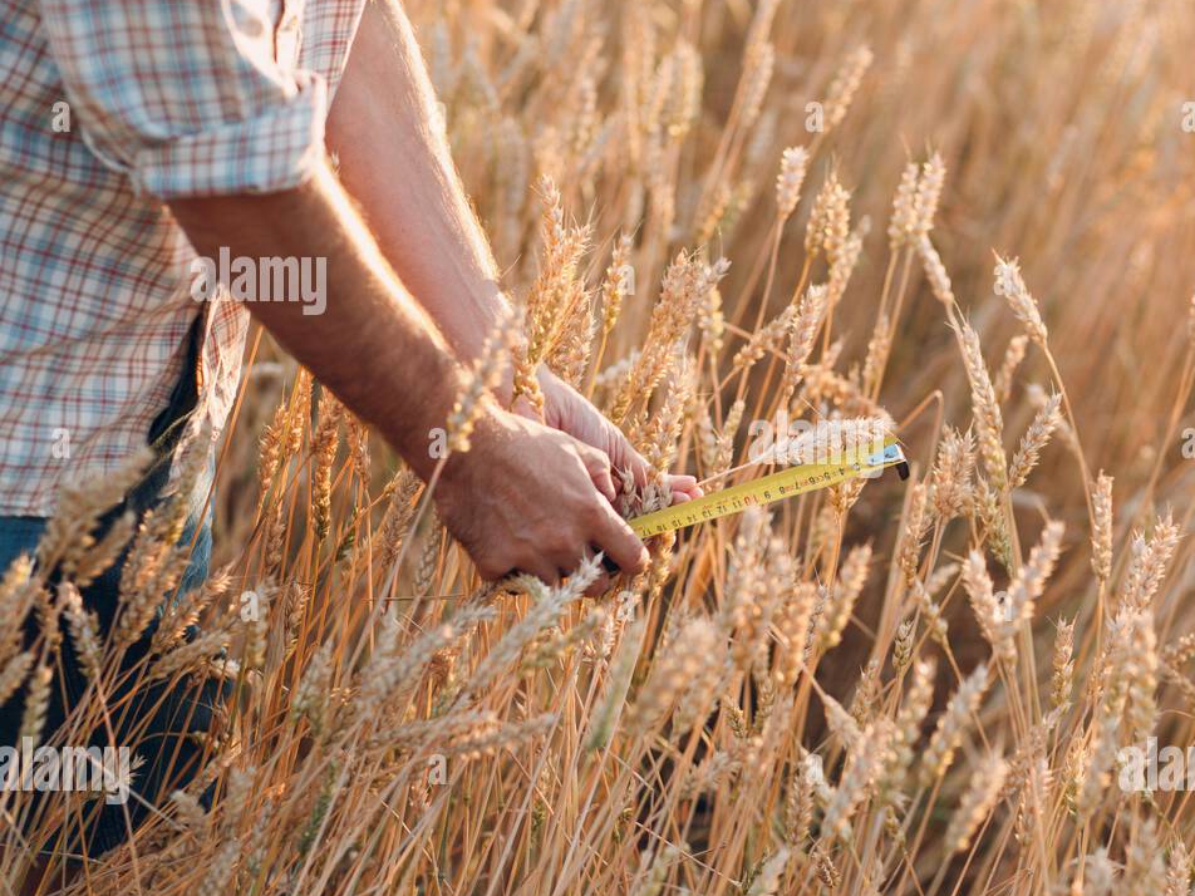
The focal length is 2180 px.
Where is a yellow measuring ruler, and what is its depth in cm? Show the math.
Position in the image: (772, 490)
Opposite edges: (629, 526), (903, 451)
Size in the image = √((903 - 629)² + (526 - 451)²) = 284 px
Real size ≈ 14.5 cm
Depth = focal length · real size / size in the image = 2180 · 14.5 / 284 = 111.3 cm
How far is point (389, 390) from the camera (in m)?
1.02
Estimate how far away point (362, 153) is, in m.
1.15
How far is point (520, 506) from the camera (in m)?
1.05
